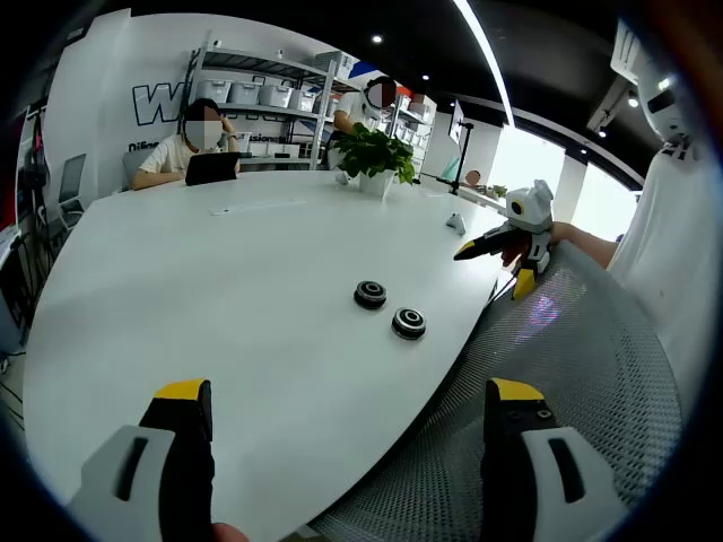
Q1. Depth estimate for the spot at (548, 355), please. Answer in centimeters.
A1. 18.0 centimeters

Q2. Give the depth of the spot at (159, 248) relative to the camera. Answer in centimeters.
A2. 32.7 centimeters

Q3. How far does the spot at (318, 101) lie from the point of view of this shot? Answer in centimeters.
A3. 218.6 centimeters

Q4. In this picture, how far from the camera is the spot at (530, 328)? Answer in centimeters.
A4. 24.3 centimeters

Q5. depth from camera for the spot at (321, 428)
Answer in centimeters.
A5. 16.7 centimeters

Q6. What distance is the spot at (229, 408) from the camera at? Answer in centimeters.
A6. 15.9 centimeters

